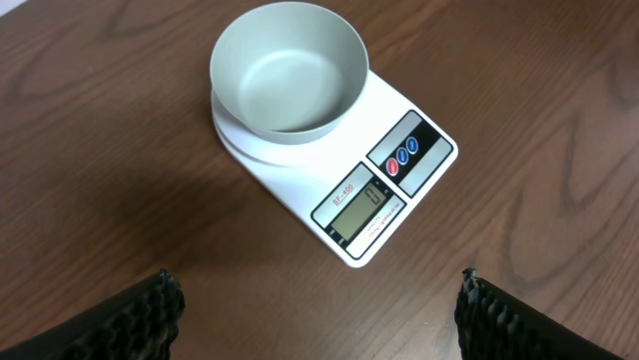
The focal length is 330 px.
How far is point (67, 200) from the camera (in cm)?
29.1
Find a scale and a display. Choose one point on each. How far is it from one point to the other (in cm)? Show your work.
Scale: pixel (351, 180), depth ≈ 28.3 cm
Display: pixel (369, 200), depth ≈ 28.0 cm
Gap in the image plane ≈ 2.3 cm
Depth gap = 28.3 − 28.0 = 0.3 cm
Total distance = √(gap in the image plane² + depth gap²) = √(2.3² + 0.3²) = 2.3 cm
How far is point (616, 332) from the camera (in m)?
0.27
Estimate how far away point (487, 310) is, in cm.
8.2
